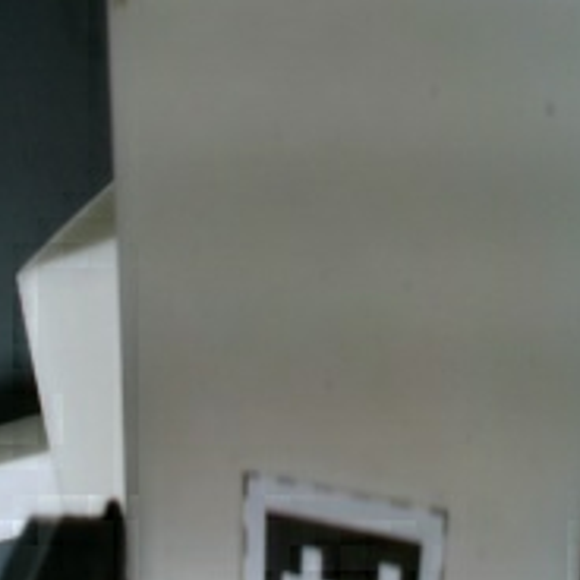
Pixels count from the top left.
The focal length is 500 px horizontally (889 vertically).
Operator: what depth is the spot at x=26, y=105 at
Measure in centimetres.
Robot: ~22.3cm
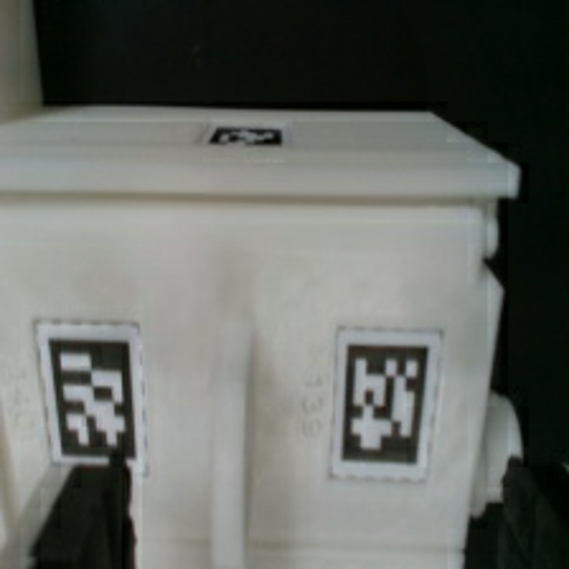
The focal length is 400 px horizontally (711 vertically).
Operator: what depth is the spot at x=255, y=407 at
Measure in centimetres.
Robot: ~10.1cm
